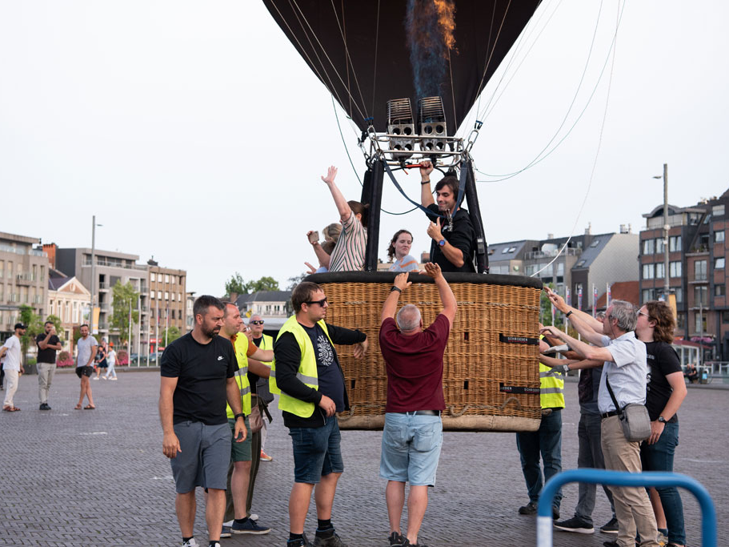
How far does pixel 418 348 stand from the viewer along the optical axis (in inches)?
253

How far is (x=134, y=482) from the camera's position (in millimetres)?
10076

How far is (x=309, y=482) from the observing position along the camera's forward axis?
6.56 m

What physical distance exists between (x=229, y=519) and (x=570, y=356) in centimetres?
335

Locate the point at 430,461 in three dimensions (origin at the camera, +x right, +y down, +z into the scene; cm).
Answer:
(48, 138, 658)

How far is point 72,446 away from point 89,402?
861 centimetres

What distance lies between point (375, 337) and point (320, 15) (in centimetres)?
622

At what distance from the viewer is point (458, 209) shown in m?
7.35

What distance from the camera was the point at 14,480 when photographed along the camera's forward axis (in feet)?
32.5

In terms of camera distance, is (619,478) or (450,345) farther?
(450,345)

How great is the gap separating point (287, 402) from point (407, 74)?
628cm

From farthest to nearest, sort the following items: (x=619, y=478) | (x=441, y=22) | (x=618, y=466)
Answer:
(x=441, y=22) → (x=618, y=466) → (x=619, y=478)

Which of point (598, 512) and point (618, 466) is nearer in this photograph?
point (618, 466)

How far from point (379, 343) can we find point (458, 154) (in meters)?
2.09

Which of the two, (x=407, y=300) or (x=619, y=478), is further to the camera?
(x=407, y=300)

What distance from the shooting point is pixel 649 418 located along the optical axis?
6.66 m

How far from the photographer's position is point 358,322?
694 cm

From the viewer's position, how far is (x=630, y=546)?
259 inches

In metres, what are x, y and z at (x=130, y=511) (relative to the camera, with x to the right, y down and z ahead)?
(-2.17, 2.20, 8.29)

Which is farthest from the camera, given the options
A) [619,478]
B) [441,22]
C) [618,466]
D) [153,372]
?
[153,372]

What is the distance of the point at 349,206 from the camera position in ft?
24.1

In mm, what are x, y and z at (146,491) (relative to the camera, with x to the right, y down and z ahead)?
(-2314, 2305, 9475)

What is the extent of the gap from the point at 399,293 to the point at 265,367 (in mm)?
1934
